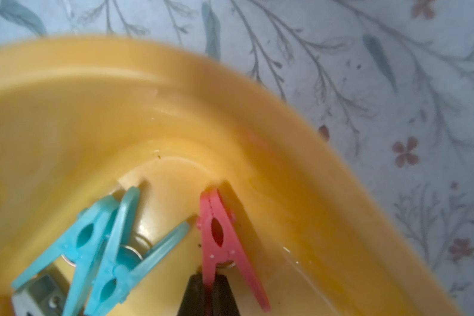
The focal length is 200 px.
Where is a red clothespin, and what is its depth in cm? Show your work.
Location: (222, 249)
Opposite edges: (202, 265), (242, 248)
Span in the image = sqrt((242 - 202)^2 + (265 - 248)^2) = 43 px
True span ≈ 1.9 cm
Distance from the camera = focal length * true span / span in the image = 200 * 1.9 / 43 = 8.8 cm
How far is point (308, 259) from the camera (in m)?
0.100
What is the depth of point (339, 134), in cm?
9.7
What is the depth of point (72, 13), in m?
0.089
